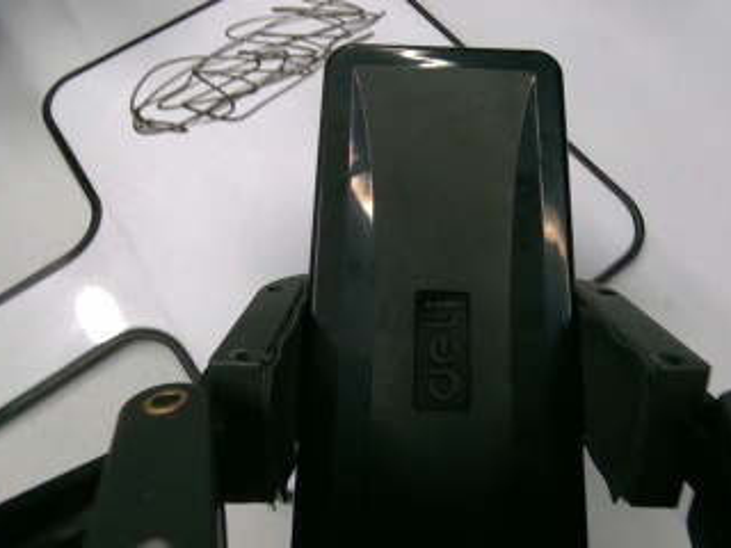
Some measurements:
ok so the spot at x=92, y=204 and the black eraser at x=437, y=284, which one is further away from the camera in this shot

The spot at x=92, y=204

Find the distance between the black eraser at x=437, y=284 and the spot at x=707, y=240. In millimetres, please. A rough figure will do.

Approx. 147 millimeters

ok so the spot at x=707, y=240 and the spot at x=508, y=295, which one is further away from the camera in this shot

The spot at x=707, y=240

